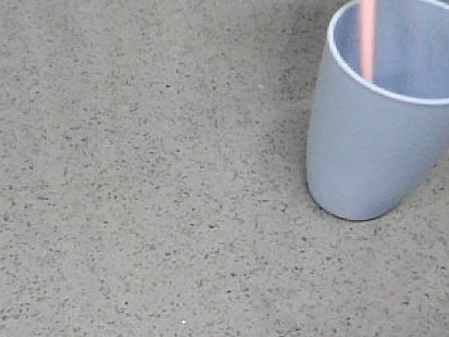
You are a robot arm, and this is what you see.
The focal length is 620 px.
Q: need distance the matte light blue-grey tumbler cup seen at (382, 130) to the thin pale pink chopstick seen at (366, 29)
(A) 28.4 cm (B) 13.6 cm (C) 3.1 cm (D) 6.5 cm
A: D
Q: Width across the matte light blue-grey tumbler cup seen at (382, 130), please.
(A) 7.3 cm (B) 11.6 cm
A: A
